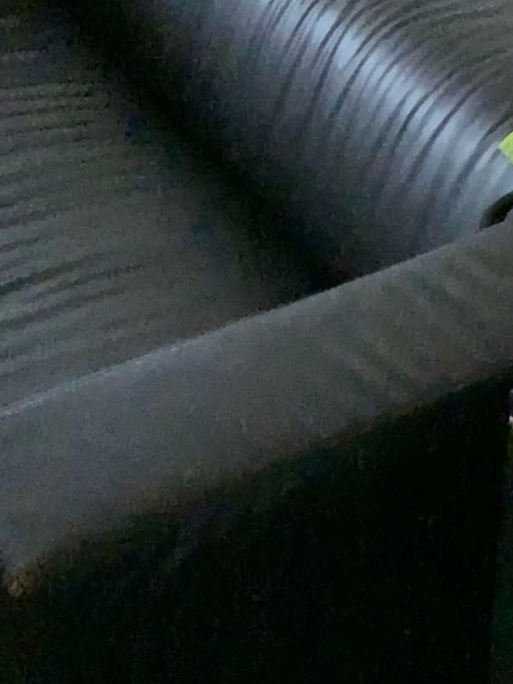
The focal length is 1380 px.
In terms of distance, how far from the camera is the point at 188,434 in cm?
110

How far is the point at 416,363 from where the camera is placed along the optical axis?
3.72ft

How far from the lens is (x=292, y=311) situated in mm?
1230

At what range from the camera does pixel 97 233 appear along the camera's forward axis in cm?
170

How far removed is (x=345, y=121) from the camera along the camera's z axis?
1.60 m

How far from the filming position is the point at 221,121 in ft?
5.99

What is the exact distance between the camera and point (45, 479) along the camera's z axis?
107 cm

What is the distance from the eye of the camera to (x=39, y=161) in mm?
1829

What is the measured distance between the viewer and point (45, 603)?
1035 mm
